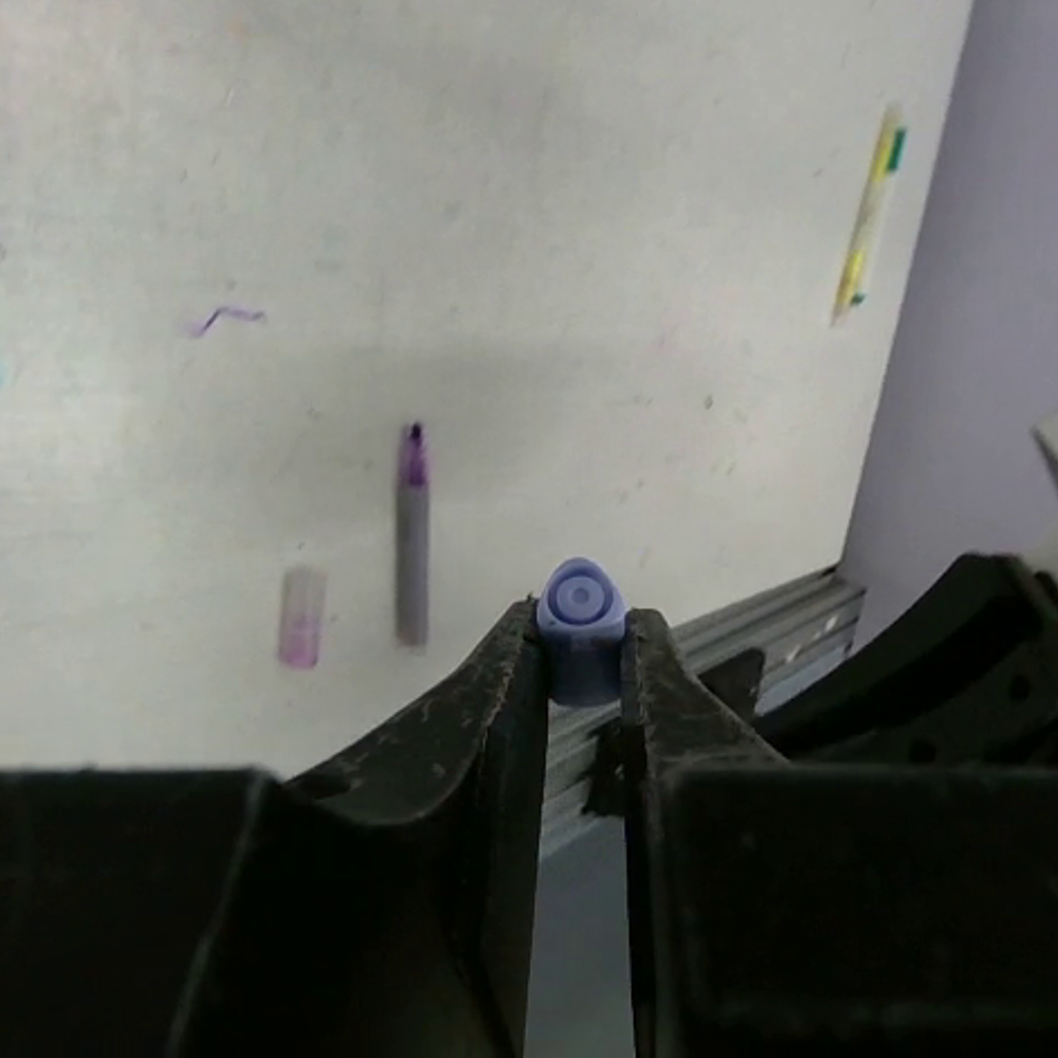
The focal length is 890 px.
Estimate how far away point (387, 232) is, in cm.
32.4
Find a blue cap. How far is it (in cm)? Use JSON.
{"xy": [580, 603], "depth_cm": 13.2}
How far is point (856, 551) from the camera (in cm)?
84.8
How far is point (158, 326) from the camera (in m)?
0.27
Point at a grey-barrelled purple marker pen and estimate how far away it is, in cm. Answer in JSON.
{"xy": [409, 587], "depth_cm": 38.0}
